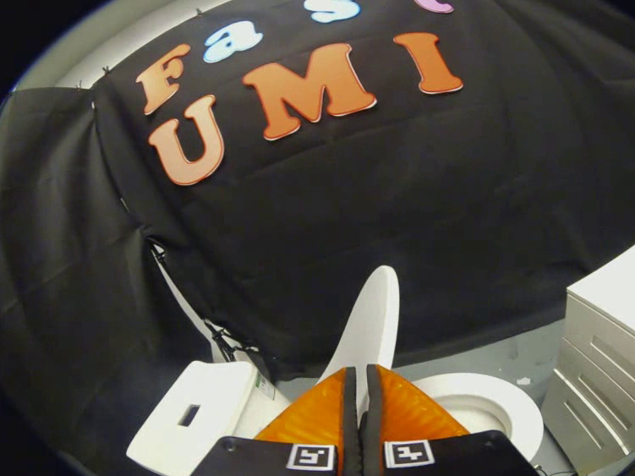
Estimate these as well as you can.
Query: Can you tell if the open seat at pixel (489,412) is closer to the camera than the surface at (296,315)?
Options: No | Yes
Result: Yes
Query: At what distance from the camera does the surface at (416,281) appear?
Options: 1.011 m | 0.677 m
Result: 1.011 m
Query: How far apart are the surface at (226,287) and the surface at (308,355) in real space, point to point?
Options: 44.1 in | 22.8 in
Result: 22.8 in
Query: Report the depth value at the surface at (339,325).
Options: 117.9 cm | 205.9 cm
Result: 117.9 cm
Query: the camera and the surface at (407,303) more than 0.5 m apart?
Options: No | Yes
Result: Yes
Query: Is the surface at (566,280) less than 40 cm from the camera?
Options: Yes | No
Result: No
